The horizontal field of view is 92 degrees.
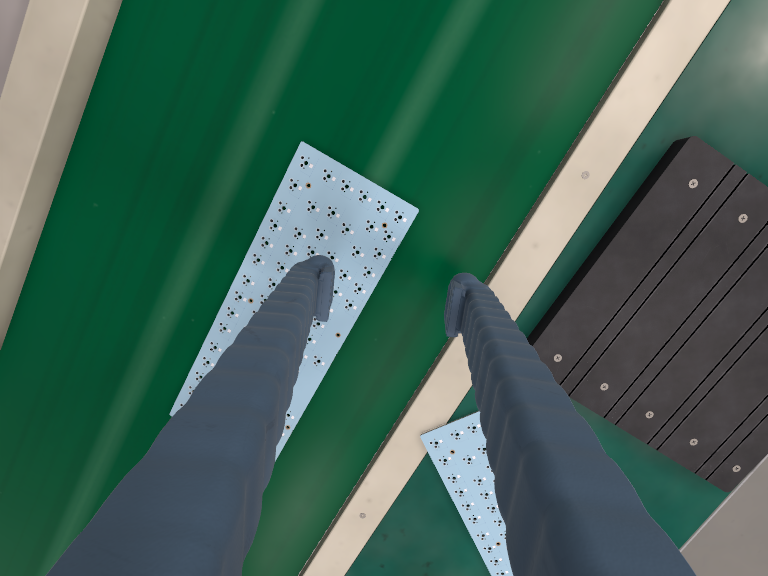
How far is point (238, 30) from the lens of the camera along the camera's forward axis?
32.3 cm

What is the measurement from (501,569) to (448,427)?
0.191 m

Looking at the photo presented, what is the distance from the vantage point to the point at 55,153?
339mm

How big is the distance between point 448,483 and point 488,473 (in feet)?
0.145

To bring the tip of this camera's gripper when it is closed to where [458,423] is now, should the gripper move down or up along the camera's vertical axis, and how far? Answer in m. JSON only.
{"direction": "down", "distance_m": 0.136}

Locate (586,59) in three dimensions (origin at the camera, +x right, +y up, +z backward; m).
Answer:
(0.175, 0.198, -0.321)

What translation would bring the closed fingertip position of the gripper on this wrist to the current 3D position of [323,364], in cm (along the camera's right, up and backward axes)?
(-6.8, -7.4, -8.1)

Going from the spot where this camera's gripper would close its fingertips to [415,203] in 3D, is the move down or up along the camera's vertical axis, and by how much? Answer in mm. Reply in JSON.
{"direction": "up", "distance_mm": 85}

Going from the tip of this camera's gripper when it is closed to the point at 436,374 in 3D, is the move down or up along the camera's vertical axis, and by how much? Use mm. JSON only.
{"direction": "down", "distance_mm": 83}

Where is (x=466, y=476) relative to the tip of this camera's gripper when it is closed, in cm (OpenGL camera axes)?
(8.4, -19.7, -9.5)

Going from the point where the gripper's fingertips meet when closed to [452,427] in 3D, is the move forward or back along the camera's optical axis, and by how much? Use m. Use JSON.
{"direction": "forward", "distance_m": 0.083}

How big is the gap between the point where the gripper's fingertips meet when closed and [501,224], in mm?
135

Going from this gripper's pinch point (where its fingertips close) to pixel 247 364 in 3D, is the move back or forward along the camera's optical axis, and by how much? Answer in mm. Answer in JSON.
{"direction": "back", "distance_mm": 186}

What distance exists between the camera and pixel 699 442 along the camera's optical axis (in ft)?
1.201

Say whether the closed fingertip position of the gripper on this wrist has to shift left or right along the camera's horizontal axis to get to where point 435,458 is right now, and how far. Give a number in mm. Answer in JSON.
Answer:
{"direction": "right", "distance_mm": 50}

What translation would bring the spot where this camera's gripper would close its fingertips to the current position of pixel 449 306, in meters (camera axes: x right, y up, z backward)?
(0.045, -0.009, 0.022)

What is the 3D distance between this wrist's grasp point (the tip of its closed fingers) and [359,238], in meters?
0.079

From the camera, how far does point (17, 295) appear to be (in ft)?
1.250

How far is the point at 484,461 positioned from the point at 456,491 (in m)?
0.048

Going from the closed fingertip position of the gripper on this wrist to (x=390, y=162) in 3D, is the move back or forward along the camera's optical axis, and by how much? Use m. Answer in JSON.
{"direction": "forward", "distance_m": 0.040}
